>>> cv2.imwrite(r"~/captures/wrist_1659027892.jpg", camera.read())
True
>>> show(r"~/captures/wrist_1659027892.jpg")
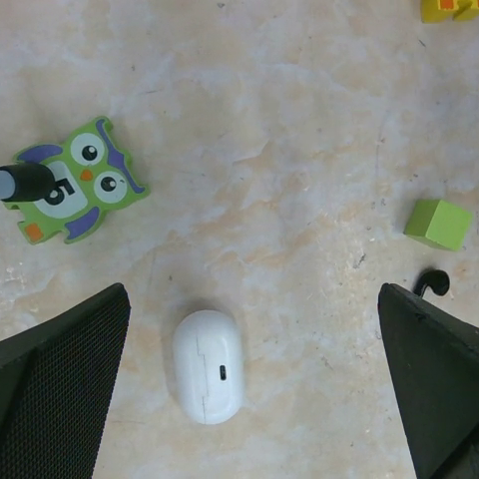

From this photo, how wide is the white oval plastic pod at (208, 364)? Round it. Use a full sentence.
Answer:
The white oval plastic pod at (208, 364) is roughly 4 cm across.
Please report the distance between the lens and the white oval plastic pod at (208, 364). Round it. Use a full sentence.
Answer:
In this image, the depth of the white oval plastic pod at (208, 364) is roughly 24 cm.
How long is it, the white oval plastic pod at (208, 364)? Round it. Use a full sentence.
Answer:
The object referred to as the white oval plastic pod at (208, 364) is roughly 7 cm long.
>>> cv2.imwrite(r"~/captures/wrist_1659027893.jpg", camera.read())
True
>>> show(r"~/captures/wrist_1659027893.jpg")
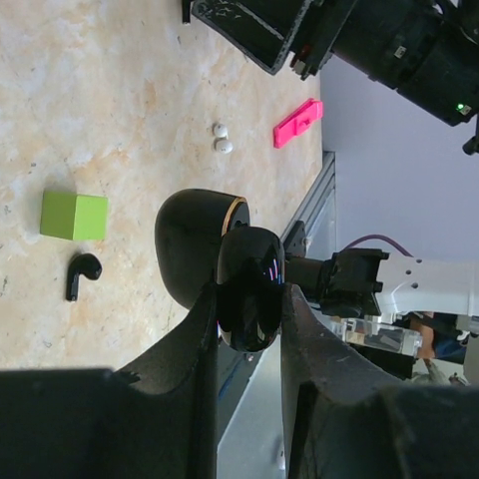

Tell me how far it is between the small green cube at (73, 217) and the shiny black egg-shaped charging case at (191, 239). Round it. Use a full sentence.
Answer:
As the crow flies, the small green cube at (73, 217) to the shiny black egg-shaped charging case at (191, 239) is 12 cm.
